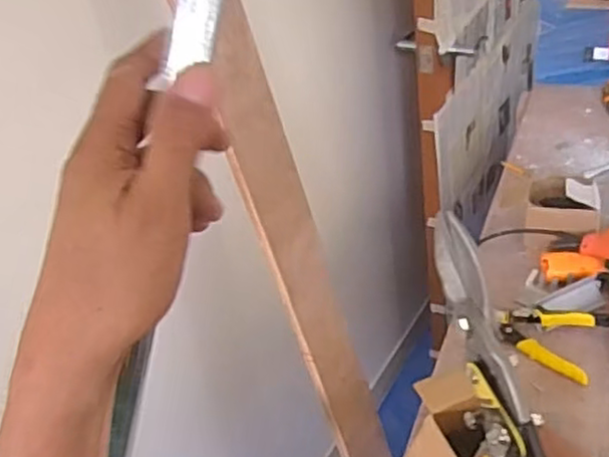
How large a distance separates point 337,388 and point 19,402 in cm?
76.5

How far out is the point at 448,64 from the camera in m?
1.312

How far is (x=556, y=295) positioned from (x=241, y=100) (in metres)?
0.609

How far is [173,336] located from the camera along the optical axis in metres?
1.072

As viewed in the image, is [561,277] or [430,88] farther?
[430,88]

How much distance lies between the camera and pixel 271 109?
0.859 meters

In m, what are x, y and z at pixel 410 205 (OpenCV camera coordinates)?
(0.258, -0.057, 1.639)

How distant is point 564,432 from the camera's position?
3.012ft

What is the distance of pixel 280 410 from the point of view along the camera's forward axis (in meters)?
1.297

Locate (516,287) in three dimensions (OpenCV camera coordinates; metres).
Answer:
(0.367, 0.102, 1.169)

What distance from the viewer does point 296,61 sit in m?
1.381

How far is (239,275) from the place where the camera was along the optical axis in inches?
45.45

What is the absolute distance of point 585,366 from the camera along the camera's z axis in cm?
98.4

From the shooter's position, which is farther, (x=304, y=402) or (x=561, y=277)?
(x=304, y=402)

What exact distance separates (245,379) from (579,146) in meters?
0.859

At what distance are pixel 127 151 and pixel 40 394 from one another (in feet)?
0.364

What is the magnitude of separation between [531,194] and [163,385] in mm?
710

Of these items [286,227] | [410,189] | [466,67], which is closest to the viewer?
[286,227]

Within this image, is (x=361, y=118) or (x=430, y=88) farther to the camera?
(x=361, y=118)

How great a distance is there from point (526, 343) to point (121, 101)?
2.800ft

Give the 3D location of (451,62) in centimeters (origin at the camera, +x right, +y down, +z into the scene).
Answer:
(29.0, -32.5, 131.9)

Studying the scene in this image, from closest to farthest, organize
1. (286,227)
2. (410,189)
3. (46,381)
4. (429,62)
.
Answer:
(46,381) → (286,227) → (429,62) → (410,189)

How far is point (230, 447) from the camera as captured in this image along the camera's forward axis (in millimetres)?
1227
